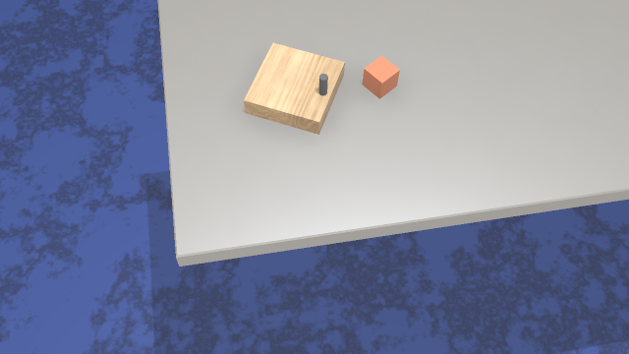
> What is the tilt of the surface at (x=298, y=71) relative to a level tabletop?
0°.
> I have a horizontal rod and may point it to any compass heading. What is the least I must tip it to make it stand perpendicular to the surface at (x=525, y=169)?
90°.
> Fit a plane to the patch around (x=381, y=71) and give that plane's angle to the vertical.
90°.
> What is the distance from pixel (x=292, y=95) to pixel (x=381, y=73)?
12 centimetres.
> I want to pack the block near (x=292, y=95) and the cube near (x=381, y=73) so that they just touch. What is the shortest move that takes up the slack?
3 centimetres.
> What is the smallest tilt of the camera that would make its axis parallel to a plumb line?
31°.
